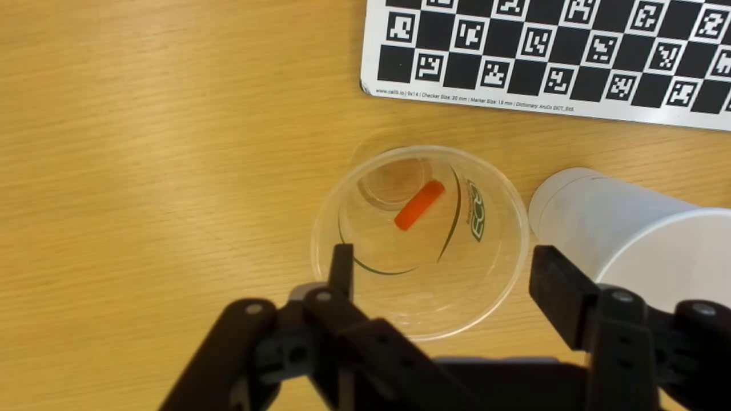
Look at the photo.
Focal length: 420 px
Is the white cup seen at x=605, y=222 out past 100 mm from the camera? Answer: Yes
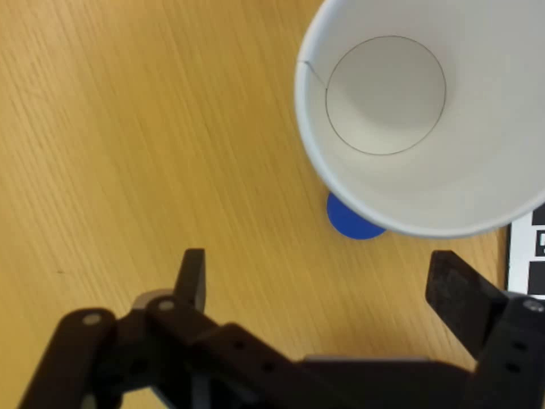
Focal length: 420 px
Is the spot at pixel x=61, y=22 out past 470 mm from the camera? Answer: No
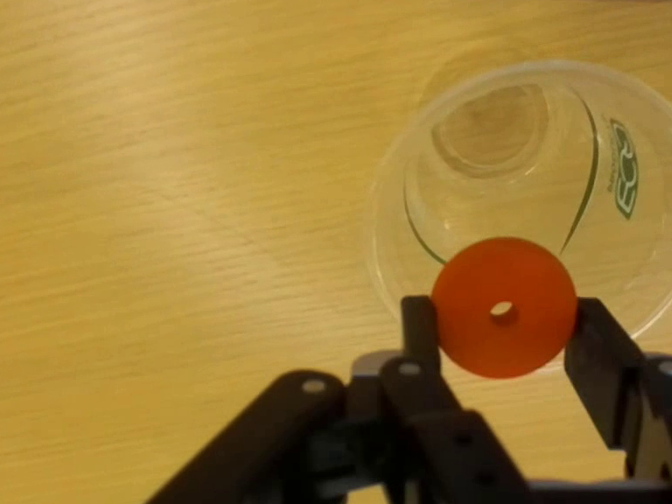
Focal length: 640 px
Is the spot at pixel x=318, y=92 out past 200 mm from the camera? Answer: Yes
